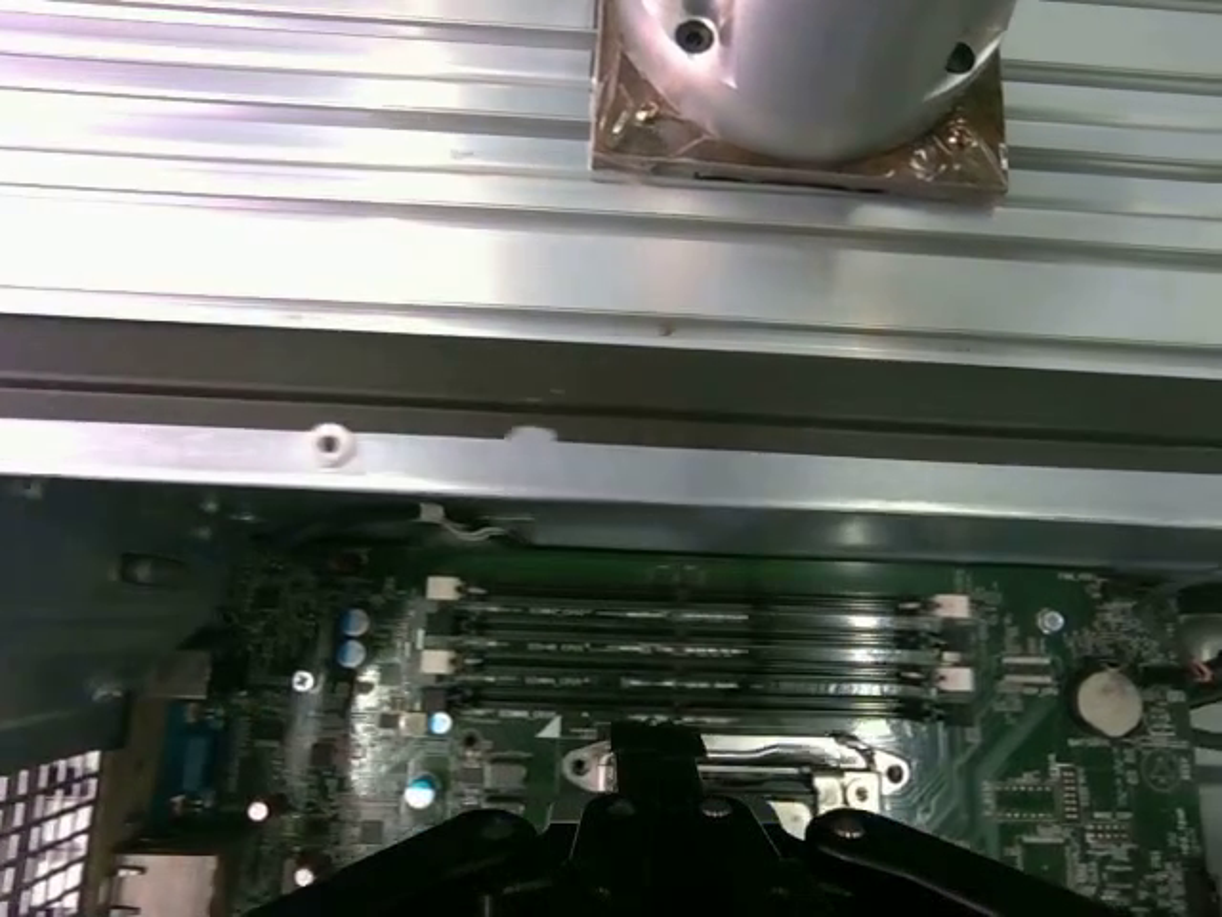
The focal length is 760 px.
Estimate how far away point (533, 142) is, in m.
0.294
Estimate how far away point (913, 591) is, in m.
0.237
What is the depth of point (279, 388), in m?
0.087
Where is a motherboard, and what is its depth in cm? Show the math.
Position in the image: (999, 707)
Opposite edges: (172, 729), (1190, 731)
Span in the image = sqrt((1190 - 172)^2 + (731 - 729)^2) = 1018 px
Real span: about 30.7 cm
Distance = focal length * real span / span in the image = 760 * 30.7 / 1018 = 22.9 cm
